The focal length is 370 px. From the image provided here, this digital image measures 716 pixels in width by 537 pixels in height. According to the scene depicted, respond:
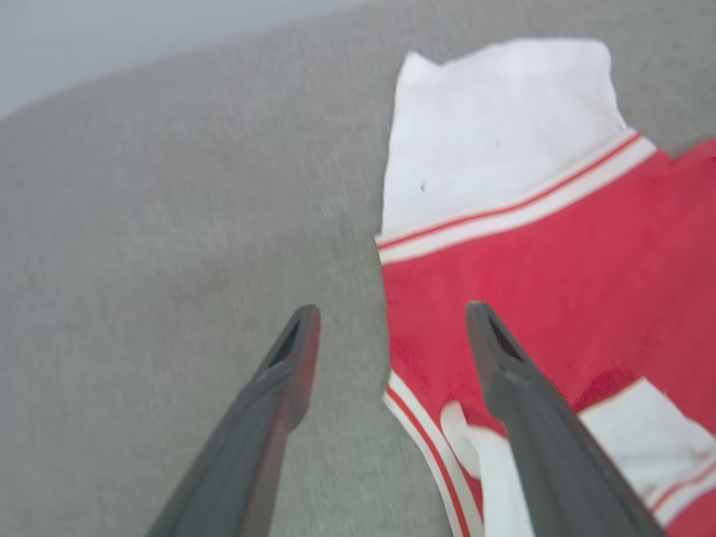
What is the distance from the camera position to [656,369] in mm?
184

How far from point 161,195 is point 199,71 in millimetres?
108

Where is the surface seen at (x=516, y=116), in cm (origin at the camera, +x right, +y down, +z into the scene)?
(10.8, -10.5, 23.8)

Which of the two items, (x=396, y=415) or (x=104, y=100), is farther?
(x=104, y=100)

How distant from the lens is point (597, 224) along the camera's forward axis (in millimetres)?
209

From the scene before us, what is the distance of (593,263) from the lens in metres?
0.204

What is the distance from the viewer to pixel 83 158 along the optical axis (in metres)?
0.291

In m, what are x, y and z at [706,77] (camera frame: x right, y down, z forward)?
(0.247, -0.136, 0.223)

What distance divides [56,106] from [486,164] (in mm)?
346

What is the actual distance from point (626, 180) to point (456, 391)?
169mm

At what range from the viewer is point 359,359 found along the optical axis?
0.717 feet

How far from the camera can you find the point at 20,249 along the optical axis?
28.2cm

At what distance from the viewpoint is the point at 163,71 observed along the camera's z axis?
0.300 metres

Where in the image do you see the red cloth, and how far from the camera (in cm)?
[593,262], 20.4 cm

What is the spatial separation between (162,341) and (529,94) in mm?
294

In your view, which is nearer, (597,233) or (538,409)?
(538,409)

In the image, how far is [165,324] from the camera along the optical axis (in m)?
0.244

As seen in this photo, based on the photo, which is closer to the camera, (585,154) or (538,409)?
(538,409)
